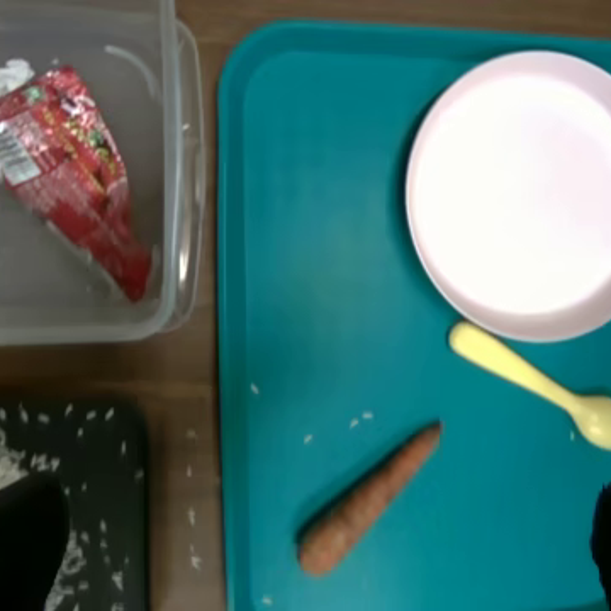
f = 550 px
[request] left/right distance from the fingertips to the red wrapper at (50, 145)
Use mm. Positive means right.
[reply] -159
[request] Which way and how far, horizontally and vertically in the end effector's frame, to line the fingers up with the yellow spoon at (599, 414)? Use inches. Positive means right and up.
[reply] (7, -6)
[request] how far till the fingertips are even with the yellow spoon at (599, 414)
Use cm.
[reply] 24
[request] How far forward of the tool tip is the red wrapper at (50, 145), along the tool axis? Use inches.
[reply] 10
